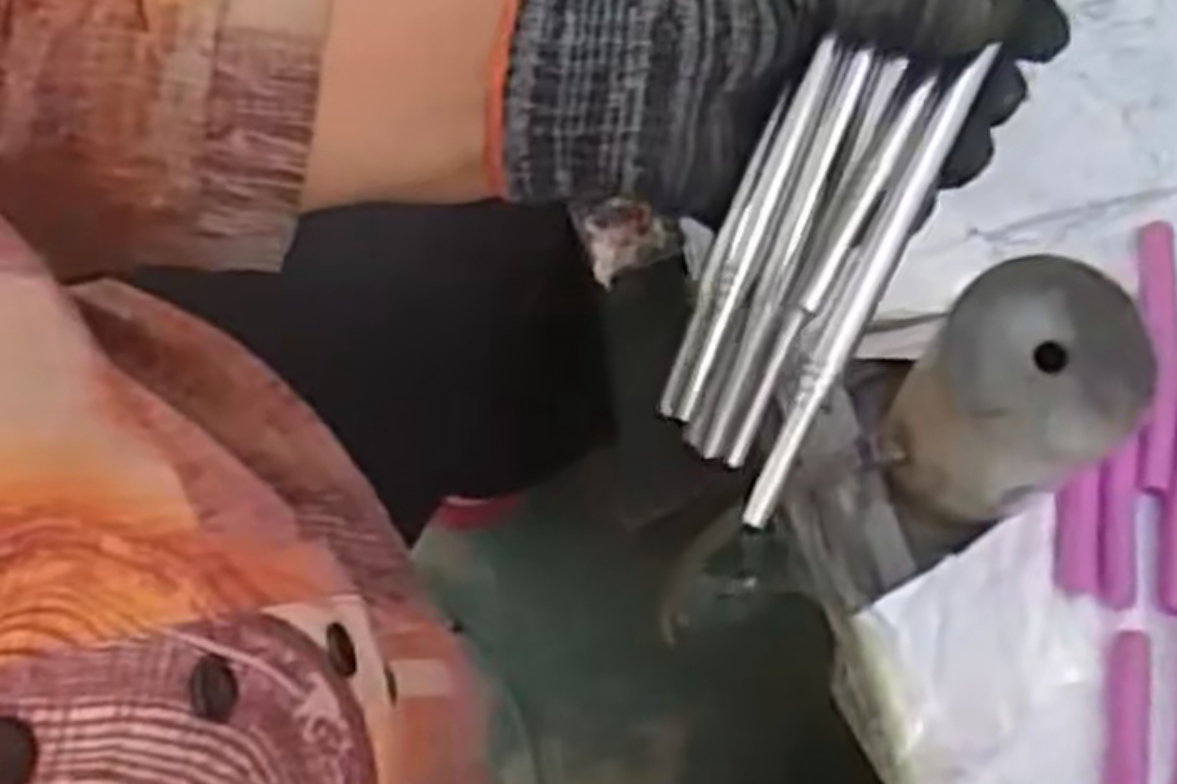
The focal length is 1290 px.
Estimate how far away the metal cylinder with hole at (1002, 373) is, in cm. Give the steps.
Edge pixels: (1105, 273), (940, 521)
True span ≈ 9.6 cm
Apparent span = √((1105 - 940)² + (521 - 273)²) = 298 px
Depth = focal length · true span / apparent span = 1290 · 9.6 / 298 = 41.6 cm
